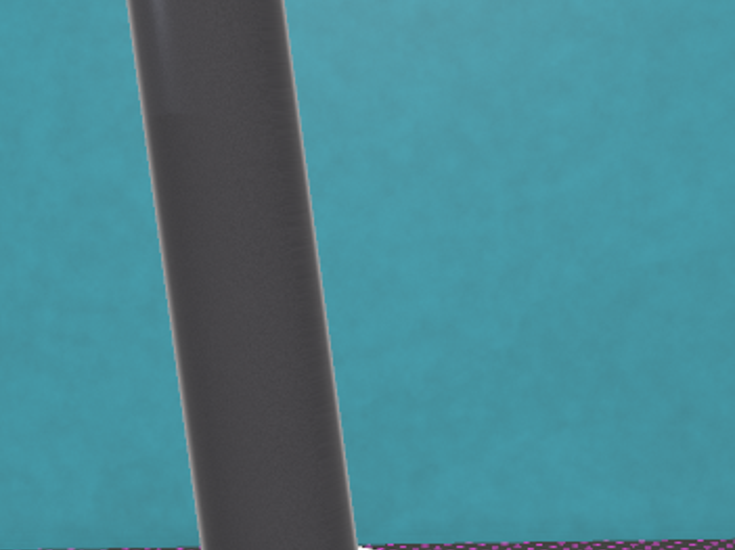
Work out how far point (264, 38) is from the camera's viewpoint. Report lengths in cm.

86.1 centimeters

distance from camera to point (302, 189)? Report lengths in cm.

87.9 centimeters

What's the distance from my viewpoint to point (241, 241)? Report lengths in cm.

85.6 centimeters

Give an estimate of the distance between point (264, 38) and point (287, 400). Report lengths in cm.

18.5 centimeters

